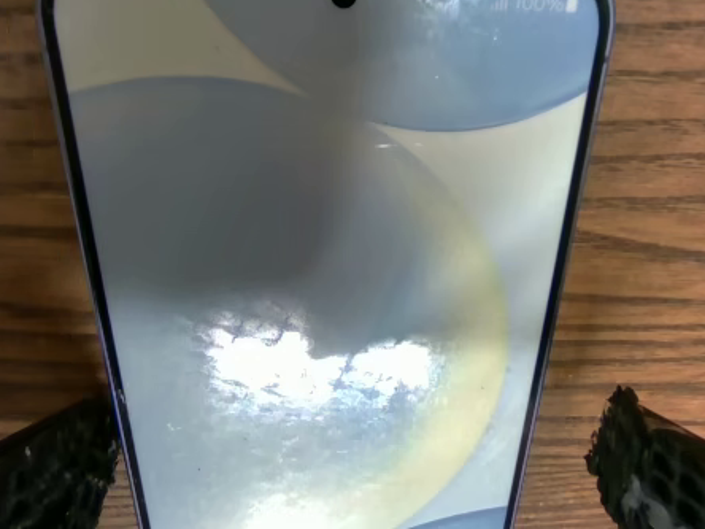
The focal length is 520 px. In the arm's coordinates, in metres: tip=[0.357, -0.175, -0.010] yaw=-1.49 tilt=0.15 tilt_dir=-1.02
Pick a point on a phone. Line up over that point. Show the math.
Phone: at (327, 110)
Going straight down, the gripper lands at: (357, 424)
Offset right in the picture ≈ -0.004 m
Offset up in the picture ≈ 0.057 m
Picture right, in the arm's axes = (cos(yaw), sin(yaw)) = (cos(-1.49), sin(-1.49)) = (0.081, -0.997)
Picture up, in the arm's axes = (-sin(yaw), cos(yaw)) = (0.997, 0.081)
Move = offset right × picture right + offset up × picture up = -0.004 × (0.081, -0.997) + 0.057 × (0.997, 0.081) = (0.057, 0.009) m
Target = tip + move = (0.357, -0.175) + (0.057, 0.009) = (0.414, -0.166) m
Distance to move = √(0.057² + 0.009²) = 0.058 m
Lined up to begin with (within 0.02 m)? 0.058 ≥ 0.02, so no
